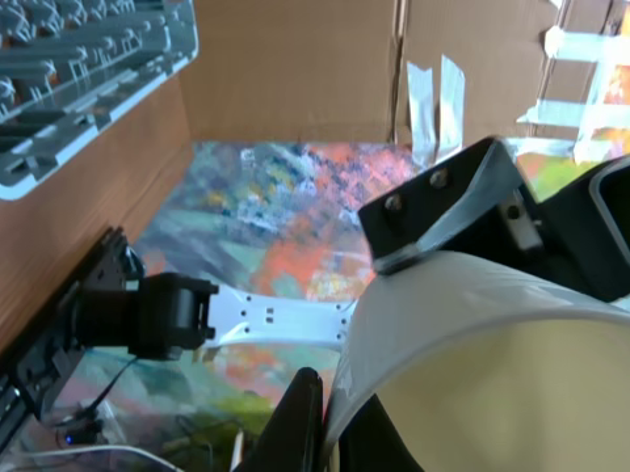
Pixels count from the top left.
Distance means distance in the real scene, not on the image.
Straight-line distance, the spot at pixel column 78, row 100 to the spot at pixel column 445, row 130: 69.8 cm.
In this image, the depth of the spot at pixel column 491, row 37 is roughly 79.3 cm.
From the spot at pixel column 205, row 216 to the spot at pixel column 209, row 89 it is 31.9 cm.
The camera is separated from the spot at pixel column 303, row 59 by 83.1 cm.
For the spot at pixel column 205, row 216 versus the spot at pixel column 445, row 130, closer to the camera is the spot at pixel column 445, row 130.
The estimated depth of the spot at pixel column 78, row 100 from the camera is 42.9 cm.
